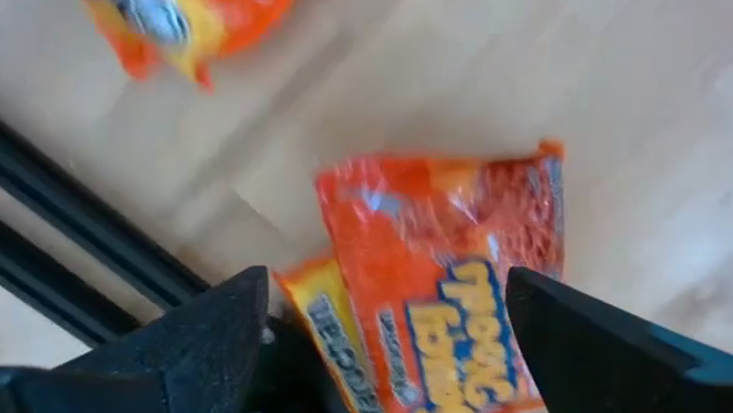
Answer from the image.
In the direction the gripper is pointing, how far off is the crinkly orange packet seen at (436, 222)? Answer in a sentence.
Answer: The crinkly orange packet seen at (436, 222) lies ahead of the gripper tips, along the gripper axis, by 68 millimetres.
Horizontal alignment with the crinkly orange packet seen at (436, 222) requires moving which way, left or right? Answer in a sentence.
Answer: The crinkly orange packet seen at (436, 222) lies to the gripper's right.
